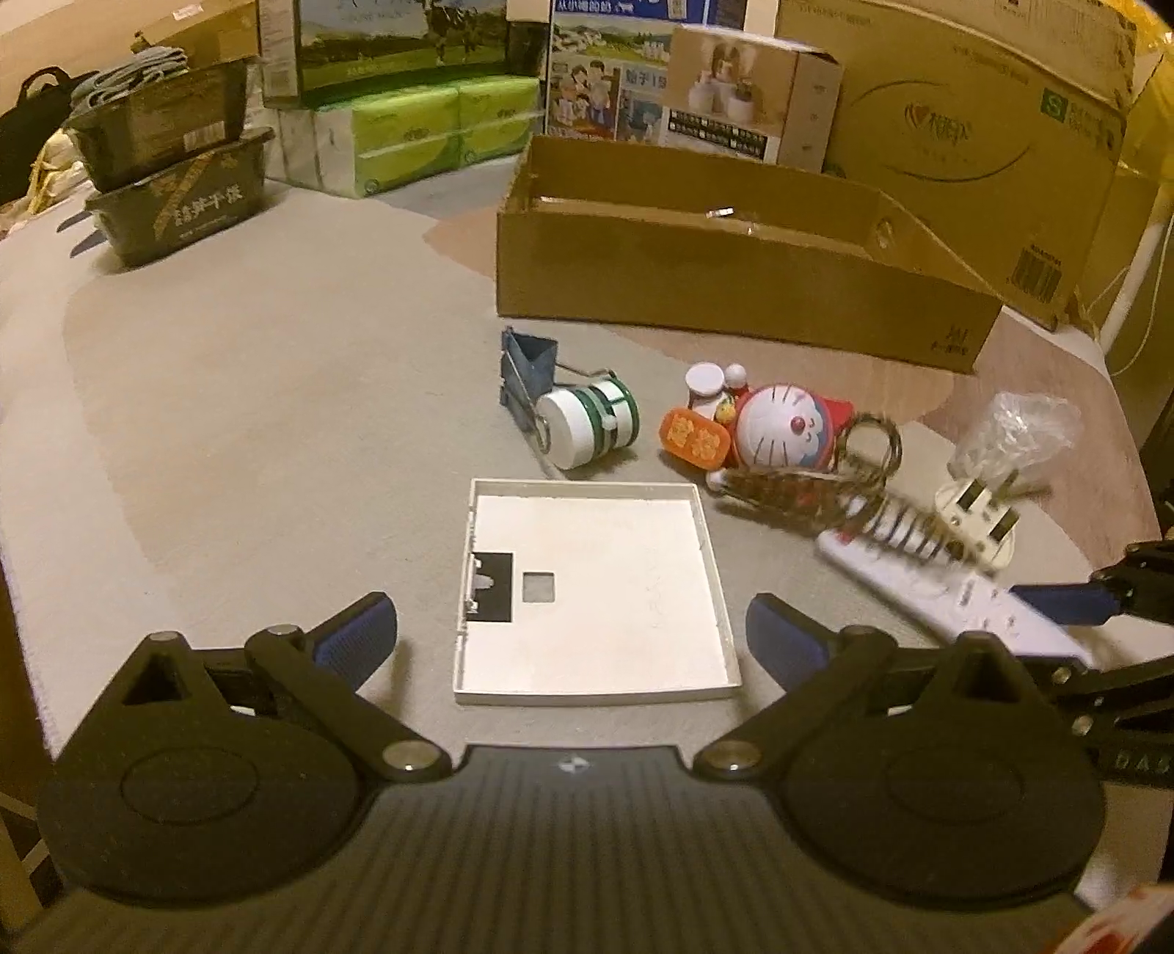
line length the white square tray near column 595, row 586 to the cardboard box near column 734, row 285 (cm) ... 19.3
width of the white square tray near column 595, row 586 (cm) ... 9.0
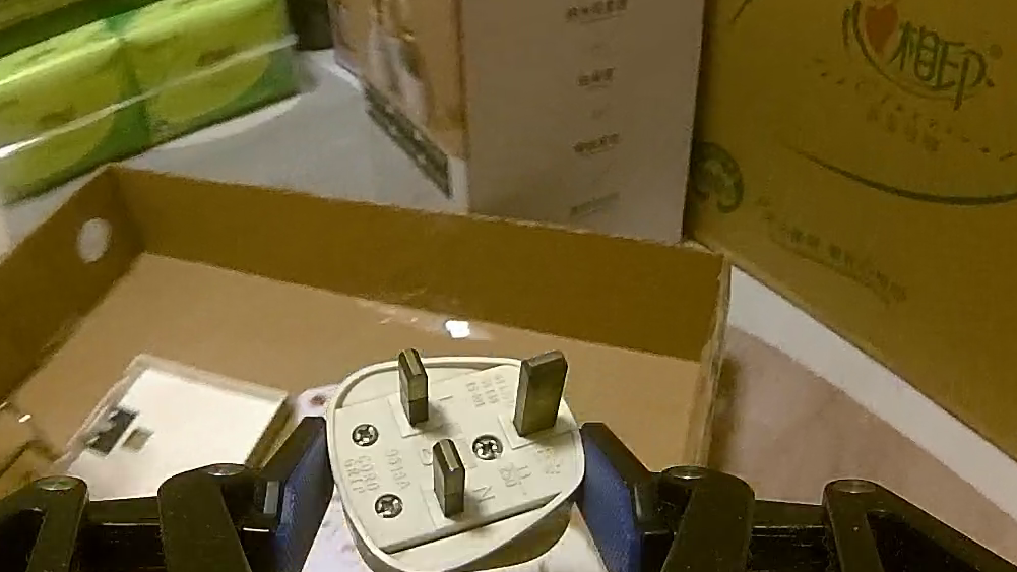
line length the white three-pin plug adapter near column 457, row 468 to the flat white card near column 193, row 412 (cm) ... 25.3
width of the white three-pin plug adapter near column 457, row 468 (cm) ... 4.3
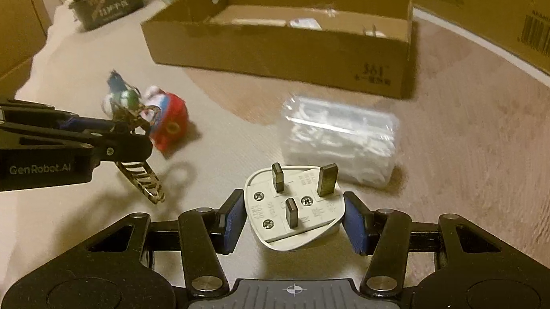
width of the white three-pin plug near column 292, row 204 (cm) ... 4.3
